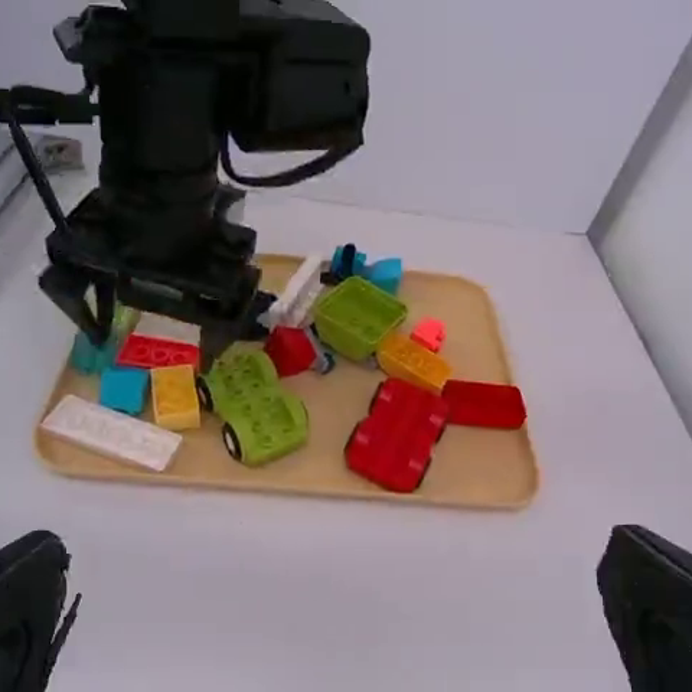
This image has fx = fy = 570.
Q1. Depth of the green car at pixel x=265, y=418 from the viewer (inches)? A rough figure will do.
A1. 17 inches.

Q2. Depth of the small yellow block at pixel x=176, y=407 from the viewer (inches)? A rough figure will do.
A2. 17 inches.

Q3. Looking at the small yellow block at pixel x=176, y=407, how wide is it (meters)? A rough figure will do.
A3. 0.03 meters.

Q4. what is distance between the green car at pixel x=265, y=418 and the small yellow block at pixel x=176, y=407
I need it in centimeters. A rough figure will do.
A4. 7 centimeters.

